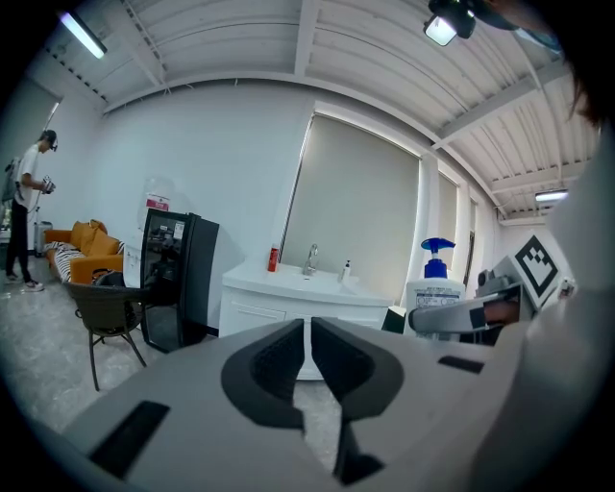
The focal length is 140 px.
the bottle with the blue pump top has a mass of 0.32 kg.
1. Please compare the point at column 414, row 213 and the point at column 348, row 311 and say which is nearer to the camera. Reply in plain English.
The point at column 348, row 311 is closest.
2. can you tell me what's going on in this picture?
a fisheye view from a gripper shows a bright white room with a sink counter, a black fridge, a chair, an orange sofa and a person standing at the left.
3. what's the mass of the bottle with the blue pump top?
0.32 kg
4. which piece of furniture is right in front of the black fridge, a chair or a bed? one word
chair
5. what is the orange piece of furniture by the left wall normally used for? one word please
sitting
